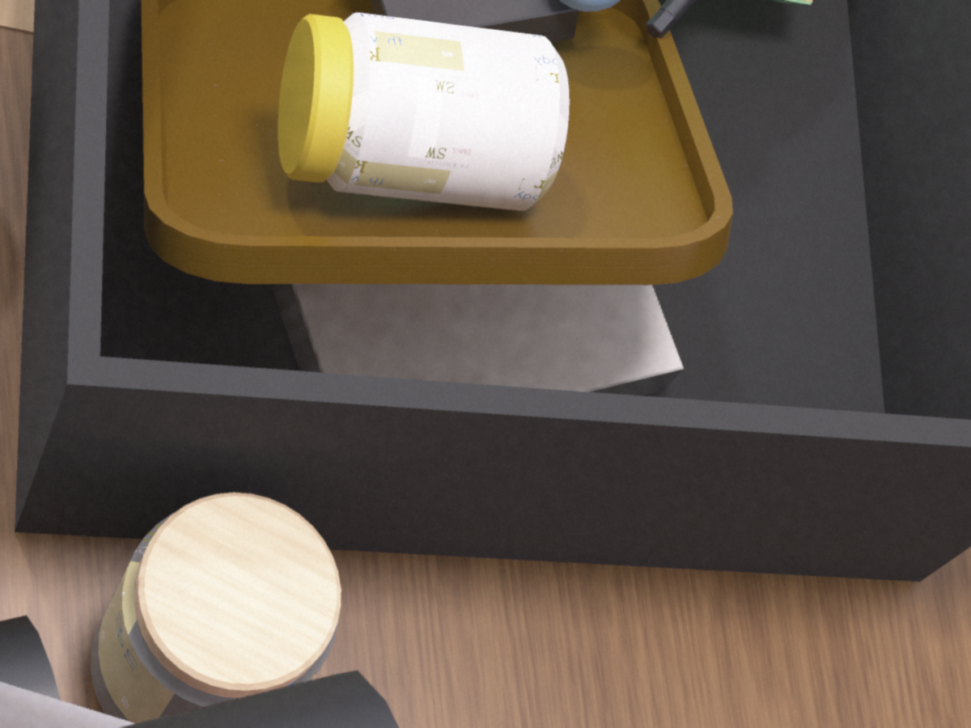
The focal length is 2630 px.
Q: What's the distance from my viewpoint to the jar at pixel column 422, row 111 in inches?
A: roughly 38.6 inches
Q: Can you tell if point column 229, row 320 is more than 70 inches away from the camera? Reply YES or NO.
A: NO
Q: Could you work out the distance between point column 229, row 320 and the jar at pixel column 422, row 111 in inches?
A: roughly 7.3 inches
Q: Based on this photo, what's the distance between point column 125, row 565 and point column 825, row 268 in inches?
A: roughly 14.1 inches
